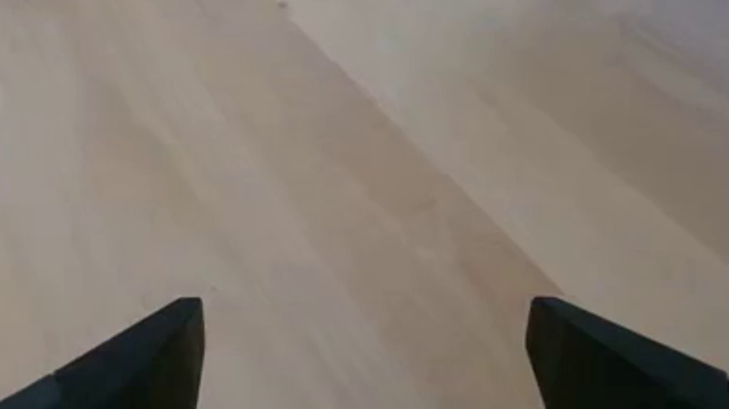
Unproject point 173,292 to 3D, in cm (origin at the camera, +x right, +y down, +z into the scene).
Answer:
(-5.0, 2.3, 15.6)

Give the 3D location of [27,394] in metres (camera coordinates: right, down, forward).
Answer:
(-0.038, 0.021, 0.065)

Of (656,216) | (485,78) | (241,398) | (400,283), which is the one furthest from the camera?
(485,78)

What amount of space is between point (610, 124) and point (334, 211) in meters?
0.100

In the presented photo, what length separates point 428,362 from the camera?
148 millimetres

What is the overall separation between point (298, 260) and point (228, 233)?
0.022 m

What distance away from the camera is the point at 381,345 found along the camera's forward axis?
0.150m

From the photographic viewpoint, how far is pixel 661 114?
0.716 ft

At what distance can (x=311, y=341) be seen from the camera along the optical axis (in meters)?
0.149

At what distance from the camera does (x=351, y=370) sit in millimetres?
145

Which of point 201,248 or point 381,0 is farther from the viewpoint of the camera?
point 381,0

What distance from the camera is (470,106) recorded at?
0.706 ft

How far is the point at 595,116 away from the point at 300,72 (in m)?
0.103

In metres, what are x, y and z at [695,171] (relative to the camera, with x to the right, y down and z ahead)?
(0.102, -0.010, 0.199)

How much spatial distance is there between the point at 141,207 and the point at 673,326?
0.477 ft

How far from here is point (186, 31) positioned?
24.0 cm

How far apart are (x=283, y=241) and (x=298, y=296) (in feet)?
0.062

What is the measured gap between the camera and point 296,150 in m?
0.195

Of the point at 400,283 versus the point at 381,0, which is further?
the point at 381,0

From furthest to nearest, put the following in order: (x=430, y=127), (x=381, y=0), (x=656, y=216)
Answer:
(x=381, y=0)
(x=430, y=127)
(x=656, y=216)

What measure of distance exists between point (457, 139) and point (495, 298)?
0.201ft

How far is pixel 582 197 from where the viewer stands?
189mm

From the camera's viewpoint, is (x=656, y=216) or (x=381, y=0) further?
(x=381, y=0)
